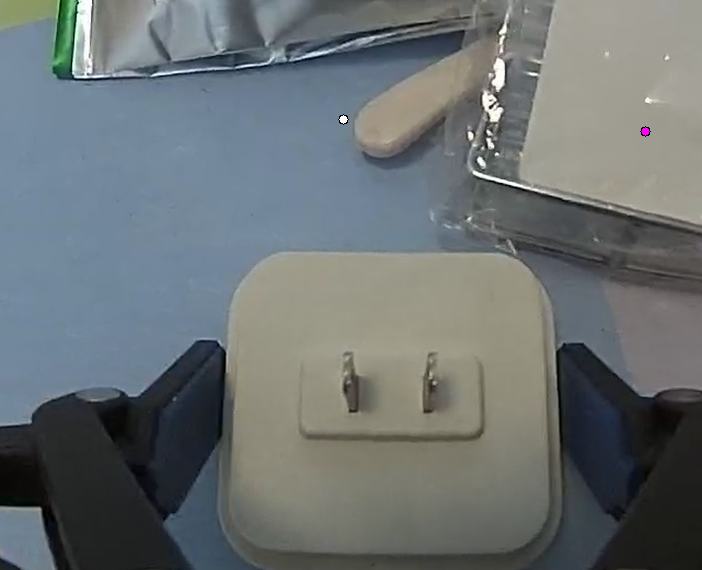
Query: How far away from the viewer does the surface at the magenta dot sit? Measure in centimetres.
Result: 14.7
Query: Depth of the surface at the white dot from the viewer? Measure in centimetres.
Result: 18.4
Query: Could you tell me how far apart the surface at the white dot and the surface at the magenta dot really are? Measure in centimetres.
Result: 6.9
